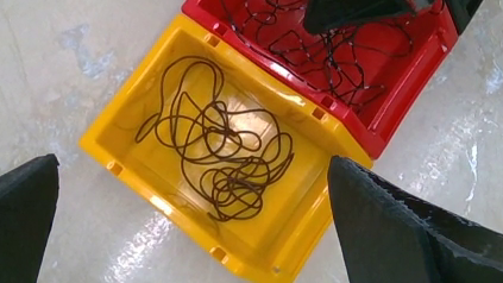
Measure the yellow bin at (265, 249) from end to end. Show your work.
Actual span ≈ 17.9 cm
Edge pixels: (128, 79), (326, 227)
Span in pixels = √((326 − 128)² + (227 − 79)²) = 247 px
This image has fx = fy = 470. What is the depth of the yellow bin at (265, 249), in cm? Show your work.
Distance = focal length × actual span ÷ span in pixels = 470 × 17.9 ÷ 247 = 34.1 cm
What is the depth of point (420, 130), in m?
0.381
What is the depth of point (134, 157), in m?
0.377
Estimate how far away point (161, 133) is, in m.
0.391
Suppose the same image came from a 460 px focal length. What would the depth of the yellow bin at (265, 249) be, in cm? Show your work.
Distance = focal length × actual span ÷ span in pixels = 460 × 17.9 ÷ 247 = 33.3 cm
